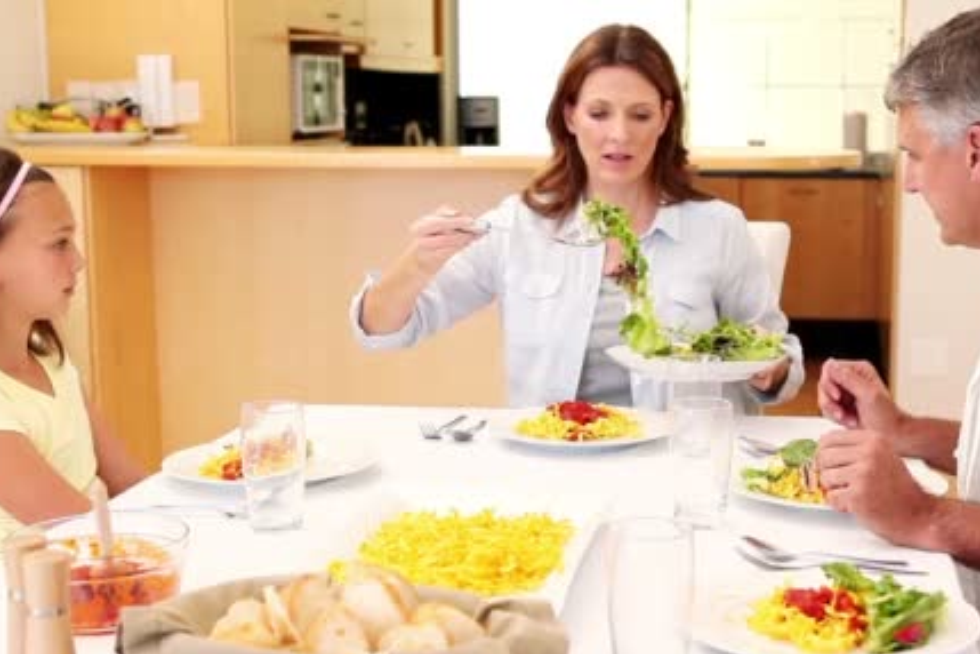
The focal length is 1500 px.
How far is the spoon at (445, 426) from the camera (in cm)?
220.3
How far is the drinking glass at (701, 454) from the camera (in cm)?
176.5
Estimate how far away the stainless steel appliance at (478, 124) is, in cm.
869.5
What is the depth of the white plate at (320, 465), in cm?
198.5
